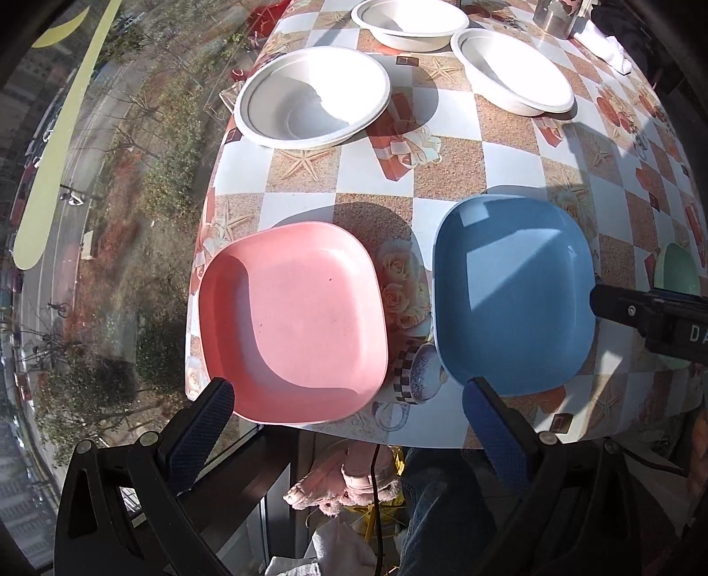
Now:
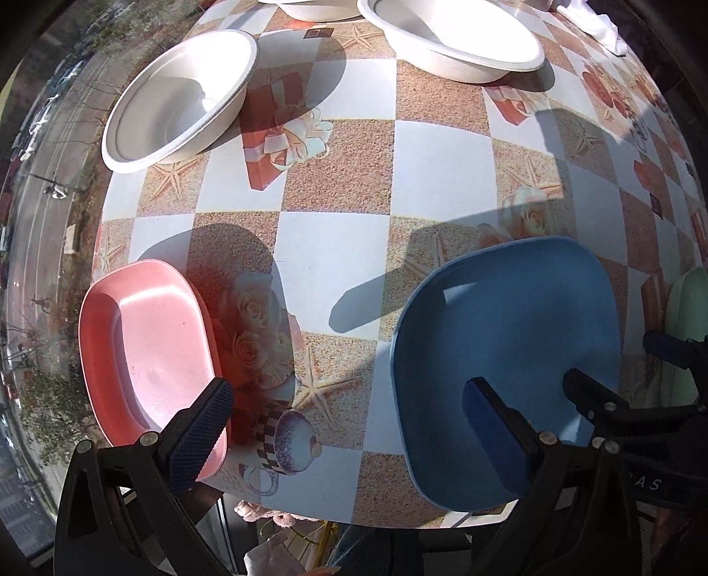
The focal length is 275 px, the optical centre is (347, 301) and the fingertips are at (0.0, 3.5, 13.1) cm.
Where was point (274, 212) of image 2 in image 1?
[408, 197]
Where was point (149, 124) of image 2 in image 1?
[277, 114]
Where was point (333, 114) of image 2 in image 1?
[438, 131]
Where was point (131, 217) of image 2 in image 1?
[259, 192]
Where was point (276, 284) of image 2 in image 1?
[415, 248]
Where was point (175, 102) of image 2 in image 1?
[291, 100]
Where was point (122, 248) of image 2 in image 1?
[249, 218]
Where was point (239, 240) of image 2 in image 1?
[381, 216]
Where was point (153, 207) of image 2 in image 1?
[286, 185]
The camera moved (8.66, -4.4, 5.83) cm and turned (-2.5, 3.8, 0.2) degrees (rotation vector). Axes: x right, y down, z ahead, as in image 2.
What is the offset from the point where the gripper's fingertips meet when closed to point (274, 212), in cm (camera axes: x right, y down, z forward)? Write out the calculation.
Same point in image 1: (408, 197)
Lens distortion: too large to triangulate
Depth by eye ~ 16.8 cm
Right of the camera ~ -4.8 cm
Down from the camera ~ -5.8 cm
From the fingertips = (right, down, depth) - fingertips = (-4.8, -5.8, 16.8) - (0.0, 3.5, 13.1) = (-4.8, -9.3, 3.7) cm
Would the fingertips close on that exact spot? no
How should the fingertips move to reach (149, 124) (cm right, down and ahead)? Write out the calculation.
Same point in image 1: (277, 114)
Lens distortion: too large to triangulate
Depth by eye ~ 15.2 cm
Right of the camera ~ -17.2 cm
Down from the camera ~ -15.3 cm
From the fingertips = (right, down, depth) - fingertips = (-17.2, -15.3, 15.2) - (0.0, 3.5, 13.1) = (-17.2, -18.8, 2.1) cm
Would the fingertips close on that exact spot? no
